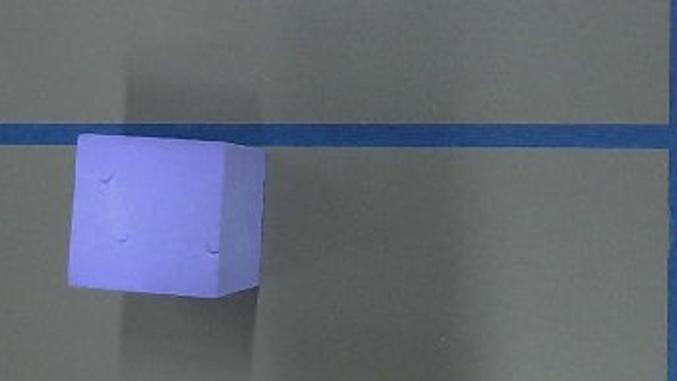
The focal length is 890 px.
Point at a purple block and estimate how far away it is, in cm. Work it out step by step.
Pixel: (167, 215)
Endpoints: (71, 211), (262, 223)
Span in pixels = sqrt((262 - 71)^2 + (223 - 211)^2) = 191 px
Real span: about 8.1 cm
Distance from the camera = focal length * real span / span in pixels = 890 * 8.1 / 191 = 37.7 cm
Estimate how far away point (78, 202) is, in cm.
35.3
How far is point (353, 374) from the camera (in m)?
0.393
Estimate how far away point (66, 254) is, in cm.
41.5
